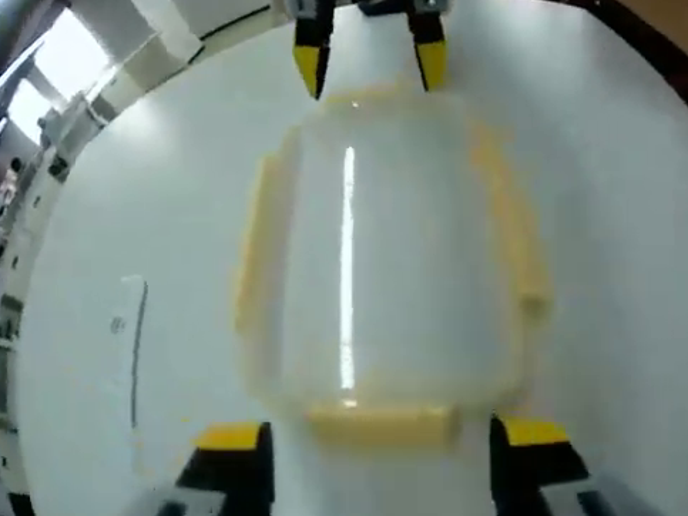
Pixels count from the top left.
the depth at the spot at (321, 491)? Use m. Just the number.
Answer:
0.115
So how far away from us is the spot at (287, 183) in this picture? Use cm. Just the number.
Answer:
20.3
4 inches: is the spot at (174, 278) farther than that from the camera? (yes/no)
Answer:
Yes
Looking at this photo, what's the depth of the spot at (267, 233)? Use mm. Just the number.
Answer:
189
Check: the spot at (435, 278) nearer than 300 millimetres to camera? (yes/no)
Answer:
Yes
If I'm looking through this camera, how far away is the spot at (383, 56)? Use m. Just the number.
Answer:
0.250
